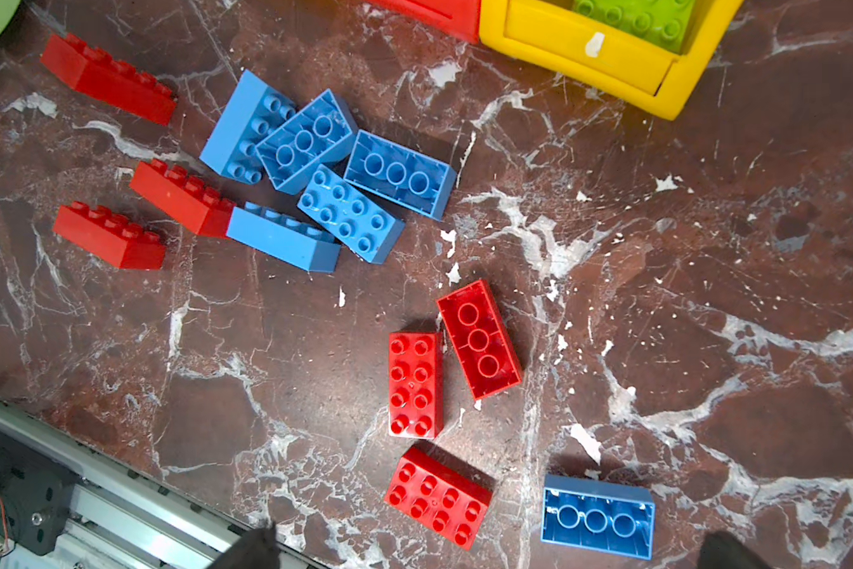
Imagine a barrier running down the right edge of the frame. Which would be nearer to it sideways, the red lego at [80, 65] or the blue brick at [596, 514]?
The blue brick.
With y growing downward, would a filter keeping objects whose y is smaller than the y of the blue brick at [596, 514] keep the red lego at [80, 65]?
Yes.
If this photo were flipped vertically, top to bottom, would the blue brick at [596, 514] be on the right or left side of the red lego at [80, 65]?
Right.
